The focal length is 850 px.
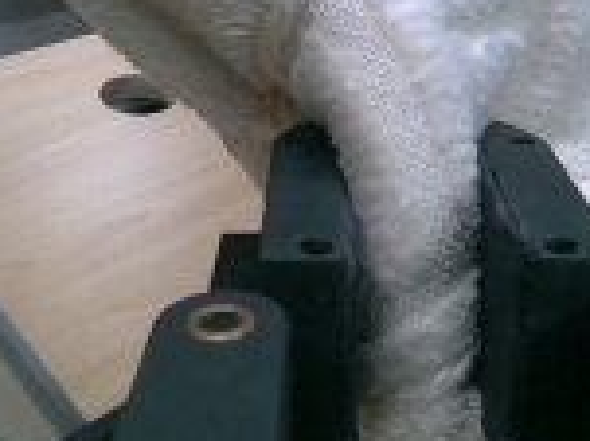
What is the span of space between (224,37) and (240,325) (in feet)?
0.156

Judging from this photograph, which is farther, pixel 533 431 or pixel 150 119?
pixel 150 119

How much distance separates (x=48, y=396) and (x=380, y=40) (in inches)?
7.61

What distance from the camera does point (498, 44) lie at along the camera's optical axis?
0.343 ft

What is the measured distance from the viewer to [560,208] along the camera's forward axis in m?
0.084

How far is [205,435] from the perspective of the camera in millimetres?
60

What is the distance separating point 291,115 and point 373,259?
1.19 inches

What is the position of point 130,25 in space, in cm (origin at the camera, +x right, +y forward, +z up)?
(-2.5, 12.7, 3.0)

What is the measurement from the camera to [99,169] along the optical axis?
0.484m

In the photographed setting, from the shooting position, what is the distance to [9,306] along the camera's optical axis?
1.301ft

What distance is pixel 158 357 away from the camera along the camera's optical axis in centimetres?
6.8

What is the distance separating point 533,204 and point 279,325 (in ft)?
0.099

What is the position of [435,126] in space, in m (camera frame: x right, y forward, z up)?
(0.016, 0.094, 0.011)

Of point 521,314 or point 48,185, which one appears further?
point 48,185

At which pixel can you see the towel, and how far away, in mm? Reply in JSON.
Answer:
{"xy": [427, 64], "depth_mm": 94}

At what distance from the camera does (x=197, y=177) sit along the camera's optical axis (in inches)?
19.27

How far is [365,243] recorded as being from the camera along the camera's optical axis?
0.306ft

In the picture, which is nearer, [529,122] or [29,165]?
[529,122]
